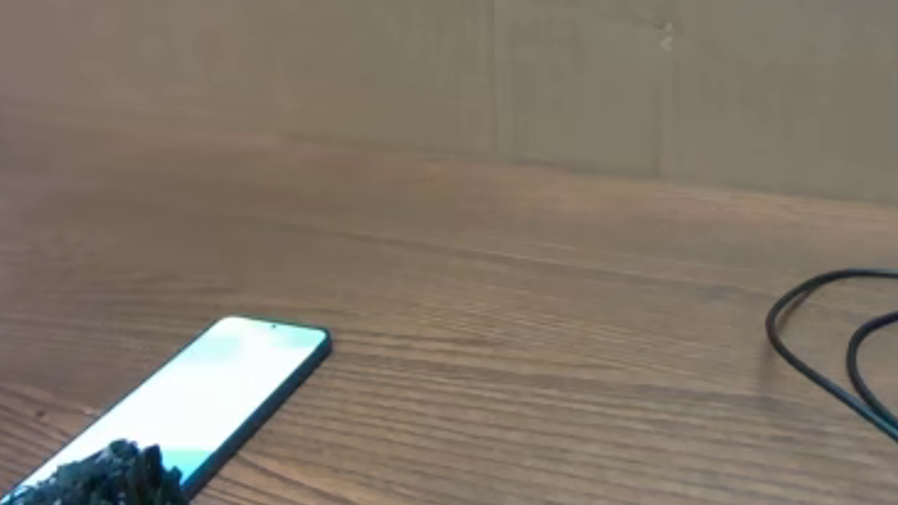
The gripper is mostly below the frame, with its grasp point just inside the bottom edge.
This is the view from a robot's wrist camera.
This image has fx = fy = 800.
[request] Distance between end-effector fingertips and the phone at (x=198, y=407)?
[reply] ~35.9cm
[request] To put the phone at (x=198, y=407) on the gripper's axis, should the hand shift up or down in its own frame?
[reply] down
